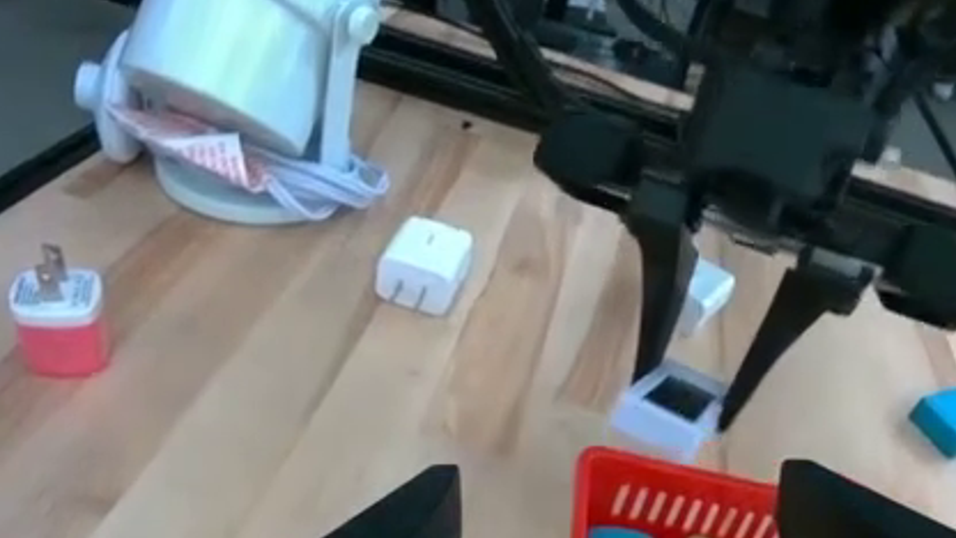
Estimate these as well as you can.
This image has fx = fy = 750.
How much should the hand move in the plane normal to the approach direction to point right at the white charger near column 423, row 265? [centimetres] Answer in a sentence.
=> The alignment correction needed for the white charger near column 423, row 265 in the tool frame is 8 centimetres to the left and 3 centimetres down.
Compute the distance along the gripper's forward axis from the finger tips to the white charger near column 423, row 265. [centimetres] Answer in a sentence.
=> The remaining forward travel before the fingers are even with the white charger near column 423, row 265 is 28 centimetres.
